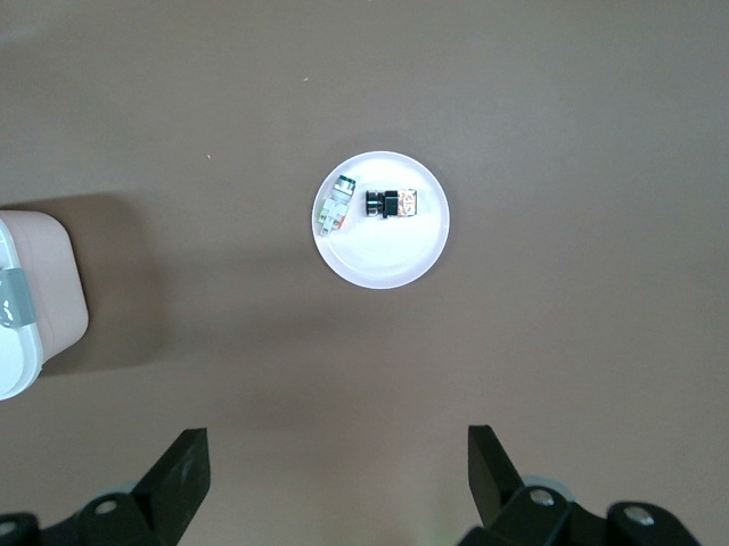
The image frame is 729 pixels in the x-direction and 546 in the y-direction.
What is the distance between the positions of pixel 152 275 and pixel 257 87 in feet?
1.00

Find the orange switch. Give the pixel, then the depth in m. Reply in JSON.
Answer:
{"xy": [390, 204], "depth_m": 0.585}

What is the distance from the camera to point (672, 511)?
2.220 feet

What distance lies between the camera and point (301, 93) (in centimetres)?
58.4

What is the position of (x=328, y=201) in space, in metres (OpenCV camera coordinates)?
(-0.050, -0.095, 0.574)

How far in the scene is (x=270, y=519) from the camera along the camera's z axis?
700mm

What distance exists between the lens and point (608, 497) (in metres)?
0.68

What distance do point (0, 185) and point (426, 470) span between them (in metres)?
0.75

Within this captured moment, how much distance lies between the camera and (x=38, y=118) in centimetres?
59.9

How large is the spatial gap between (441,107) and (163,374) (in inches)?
21.91

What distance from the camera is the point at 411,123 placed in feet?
1.93

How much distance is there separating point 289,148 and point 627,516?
0.57 metres

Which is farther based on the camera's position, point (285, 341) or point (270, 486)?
point (270, 486)

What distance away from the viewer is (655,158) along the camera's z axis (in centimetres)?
58.5

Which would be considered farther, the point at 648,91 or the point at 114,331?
the point at 114,331

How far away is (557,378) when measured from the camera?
25.34 inches

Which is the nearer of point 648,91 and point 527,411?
point 648,91

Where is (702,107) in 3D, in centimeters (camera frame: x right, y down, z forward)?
(43.9, -22.0, 57.2)
